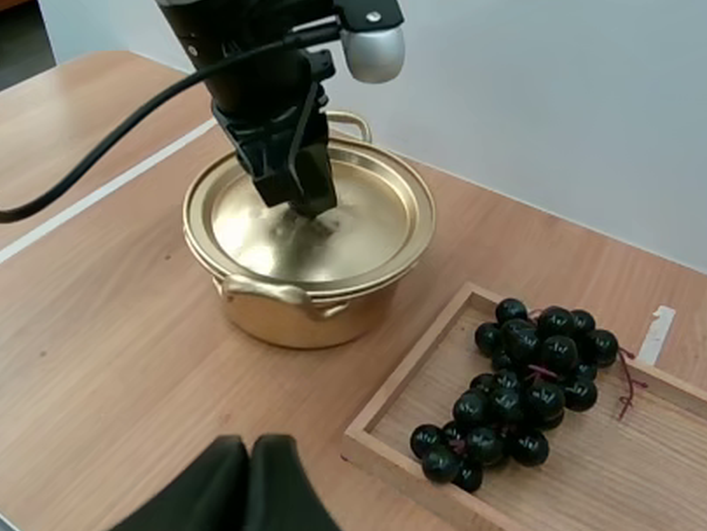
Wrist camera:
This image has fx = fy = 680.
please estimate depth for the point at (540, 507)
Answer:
approximately 14.9 inches
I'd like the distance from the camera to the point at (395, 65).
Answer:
approximately 13.5 inches
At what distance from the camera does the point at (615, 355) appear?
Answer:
approximately 16.3 inches
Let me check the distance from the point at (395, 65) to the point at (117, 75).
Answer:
approximately 19.7 inches
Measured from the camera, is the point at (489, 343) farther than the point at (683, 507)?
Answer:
yes
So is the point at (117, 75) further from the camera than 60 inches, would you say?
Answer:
no
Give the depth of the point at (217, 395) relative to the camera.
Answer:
approximately 17.0 inches
